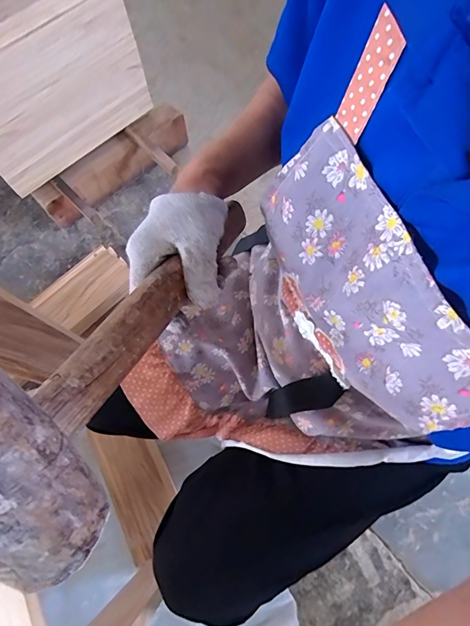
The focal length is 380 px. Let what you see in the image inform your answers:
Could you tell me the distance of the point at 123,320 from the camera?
23.6 centimetres

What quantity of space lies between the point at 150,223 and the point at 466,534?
811mm

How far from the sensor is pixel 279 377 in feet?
1.447

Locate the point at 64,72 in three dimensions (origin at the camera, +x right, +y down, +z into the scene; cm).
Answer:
(-33.3, -47.0, 74.6)

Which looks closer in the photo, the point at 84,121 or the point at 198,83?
the point at 84,121

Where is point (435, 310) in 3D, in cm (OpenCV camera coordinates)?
(10.5, -0.2, 20.0)

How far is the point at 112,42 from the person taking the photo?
2.548ft

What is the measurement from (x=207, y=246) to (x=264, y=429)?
0.255 m

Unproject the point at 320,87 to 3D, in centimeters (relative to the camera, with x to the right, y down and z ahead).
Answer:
(5.4, -14.2, 24.1)

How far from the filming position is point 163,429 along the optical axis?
18.57 inches

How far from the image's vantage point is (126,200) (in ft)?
3.281

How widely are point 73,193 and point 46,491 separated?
0.820 metres

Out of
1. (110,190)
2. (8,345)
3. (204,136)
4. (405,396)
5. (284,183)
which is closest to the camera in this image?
(405,396)

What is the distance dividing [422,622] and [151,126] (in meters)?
1.026

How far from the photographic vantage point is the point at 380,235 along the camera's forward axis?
0.228 metres

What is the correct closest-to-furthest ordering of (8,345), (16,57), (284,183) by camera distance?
1. (284,183)
2. (8,345)
3. (16,57)

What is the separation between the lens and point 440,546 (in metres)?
0.710

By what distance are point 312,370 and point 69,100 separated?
766 mm

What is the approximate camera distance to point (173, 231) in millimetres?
296

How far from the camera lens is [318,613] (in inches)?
27.17

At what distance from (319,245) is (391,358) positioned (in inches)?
3.47

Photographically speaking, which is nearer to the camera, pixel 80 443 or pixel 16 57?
pixel 16 57

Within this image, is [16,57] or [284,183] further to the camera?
[16,57]
